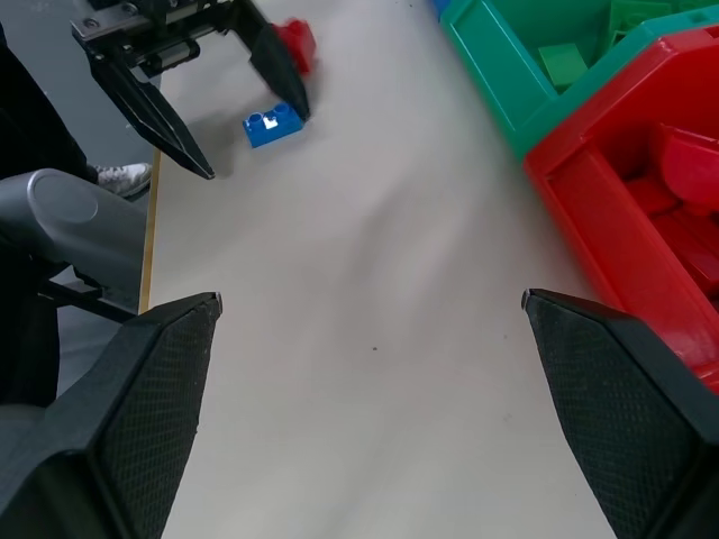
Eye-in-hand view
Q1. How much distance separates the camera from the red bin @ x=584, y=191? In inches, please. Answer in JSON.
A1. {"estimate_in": 7.0}

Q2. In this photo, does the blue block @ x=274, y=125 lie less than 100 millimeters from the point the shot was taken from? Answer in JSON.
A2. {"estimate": false}

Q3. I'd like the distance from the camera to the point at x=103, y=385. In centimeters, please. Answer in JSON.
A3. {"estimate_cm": 6.1}

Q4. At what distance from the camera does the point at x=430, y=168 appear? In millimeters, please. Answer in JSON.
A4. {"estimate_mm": 242}

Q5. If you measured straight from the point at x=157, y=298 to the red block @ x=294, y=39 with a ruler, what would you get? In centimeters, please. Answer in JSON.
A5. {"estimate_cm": 17.3}

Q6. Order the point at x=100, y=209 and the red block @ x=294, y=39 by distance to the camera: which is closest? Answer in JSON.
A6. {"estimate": "red block @ x=294, y=39"}

